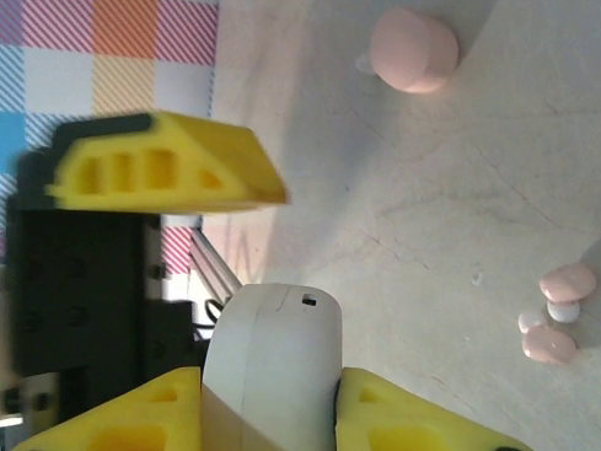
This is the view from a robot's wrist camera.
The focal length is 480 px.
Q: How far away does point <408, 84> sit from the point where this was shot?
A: 27.6 centimetres
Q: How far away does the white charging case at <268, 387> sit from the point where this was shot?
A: 8.2 centimetres
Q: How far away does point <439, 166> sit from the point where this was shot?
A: 29.0 centimetres
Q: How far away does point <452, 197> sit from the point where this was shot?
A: 28.2 centimetres
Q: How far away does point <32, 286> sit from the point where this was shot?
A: 14.8 centimetres
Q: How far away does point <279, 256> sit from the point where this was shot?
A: 49.2 centimetres
